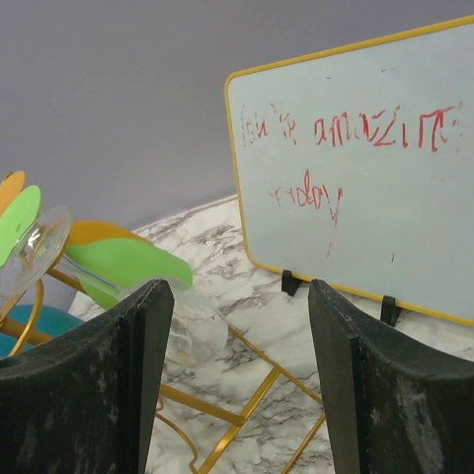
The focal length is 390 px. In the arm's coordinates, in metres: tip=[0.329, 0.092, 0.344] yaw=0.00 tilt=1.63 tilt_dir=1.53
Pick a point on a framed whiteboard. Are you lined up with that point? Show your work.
Framed whiteboard: at (371, 145)
Where the gripper would land if lowered vertically: below the picture
Gap right in the picture ≈ 0.059 m
Gap up in the picture ≈ 0.262 m
Picture right, in the arm's axes = (cos(yaw), sin(yaw)) = (cos(0.00), sin(0.00)) = (1.000, 0.000)
Picture up, in the arm's axes = (-sin(yaw), cos(yaw)) = (0.000, 1.000)
Move = gap right * picture right + gap up * picture up = 0.059 * (1.000, 0.000) + 0.262 * (0.000, 1.000) = (0.059, 0.262) m
Target = tip + move = (0.329, 0.092) + (0.059, 0.262) = (0.388, 0.354) m
Distance to move = sqrt(0.059^2 + 0.262^2) = 0.269 m
Lined up (within 0.02 m)? 0.269 >= 0.02, so no
